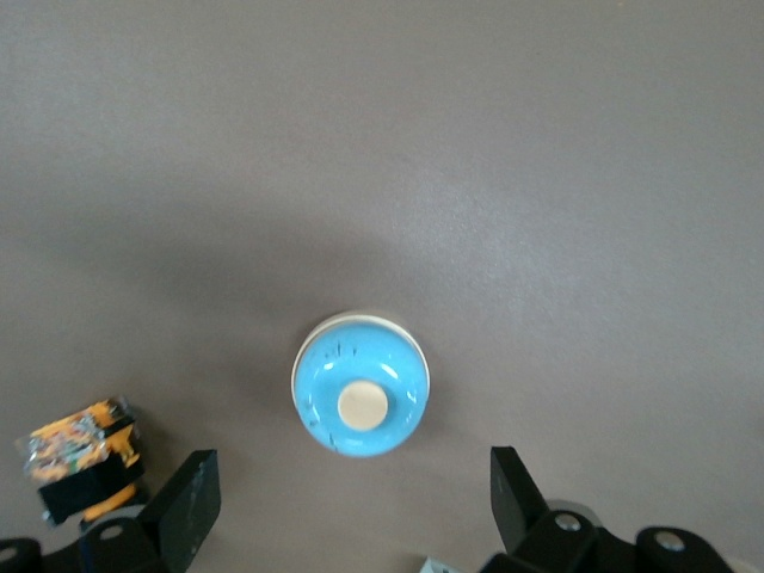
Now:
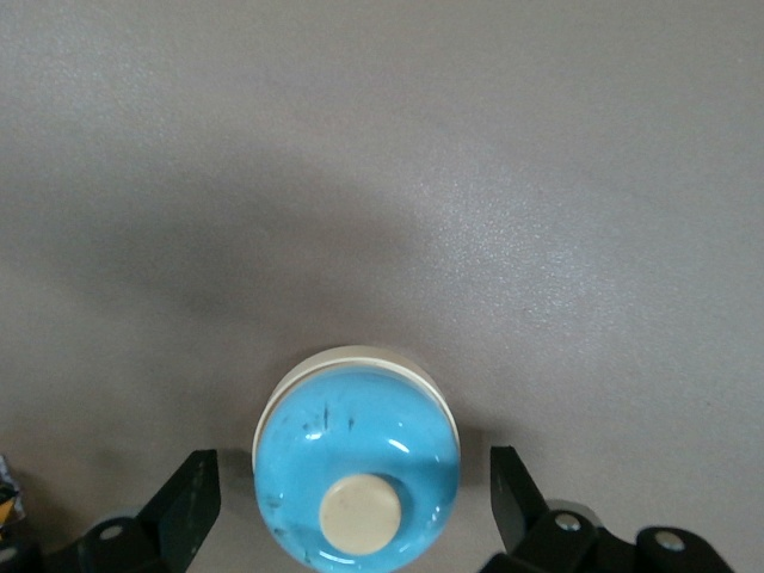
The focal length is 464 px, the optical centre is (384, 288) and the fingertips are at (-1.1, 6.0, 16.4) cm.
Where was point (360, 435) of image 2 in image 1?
[360, 358]
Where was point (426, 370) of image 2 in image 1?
[404, 324]
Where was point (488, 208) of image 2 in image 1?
[440, 213]
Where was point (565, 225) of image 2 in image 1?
[493, 222]
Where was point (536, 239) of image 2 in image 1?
[474, 232]
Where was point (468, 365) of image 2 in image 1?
[433, 321]
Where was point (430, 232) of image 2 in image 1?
[402, 231]
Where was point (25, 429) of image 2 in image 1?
[135, 377]
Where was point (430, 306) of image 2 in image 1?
[405, 281]
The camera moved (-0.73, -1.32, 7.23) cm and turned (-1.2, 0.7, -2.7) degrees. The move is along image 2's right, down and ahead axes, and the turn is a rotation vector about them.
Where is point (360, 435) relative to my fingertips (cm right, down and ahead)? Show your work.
Same point in image 1: (360, 358)
Lens distortion: small
Corrected for the turn = (360, 358) rotated by (1.2, -0.7, 2.7) degrees = (351, 347)
Shift in y = 347 − 435 = -88 px
Pixels from centre = 347 − 288 = 59 px
Depth = (focal length × move down − pixels from centre × move ahead) ÷ shift = (464 × (-1.32) − 59 × 7.23) ÷ (-88) = (-612.48 − 426.57) ÷ (-88) = -1039.05 ÷ (-88) = 11.8 cm
Right of the camera = (x − centre x) × depth ÷ focal length = (360 − 384) × 11.8 ÷ 464 = -0.6 cm
Down from the camera = (y − centre y) × depth ÷ focal length = (435 − 288) × 11.8 ÷ 464 = 3.7 cm
From the fingertips = (right, down, depth) − fingertips = (-0.6, 3.7, 11.8) − (-1.1, 6.0, 16.4) = (0.5, -2.3, -4.6) cm
Would closing now pinch that exact spot? no
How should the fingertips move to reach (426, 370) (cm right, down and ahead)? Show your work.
Same point in image 1: (404, 324)
Lens distortion: small
Corrected for the turn = (404, 324) rotated by (1.2, -0.7, 2.7) degrees = (397, 315)
Shift in y = 315 − 370 = -55 px
Pixels from centre = 315 − 288 = 27 px
Depth = (focal length × move down − pixels from centre × move ahead) ÷ shift = (464 × (-1.32) − 27 × 7.23) ÷ (-55) = (-612.48 − 195.21) ÷ (-55) = -807.69 ÷ (-55) = 14.7 cm
Right of the camera = (x − centre x) × depth ÷ focal length = (426 − 384) × 14.7 ÷ 464 = 1.3 cm
Down from the camera = (y − centre y) × depth ÷ focal length = (370 − 288) × 14.7 ÷ 464 = 2.6 cm
From the fingertips = (right, down, depth) − fingertips = (1.3, 2.6, 14.7) − (-1.1, 6.0, 16.4) = (2.4, -3.4, -1.7) cm
Would closing now pinch that exact spot? no
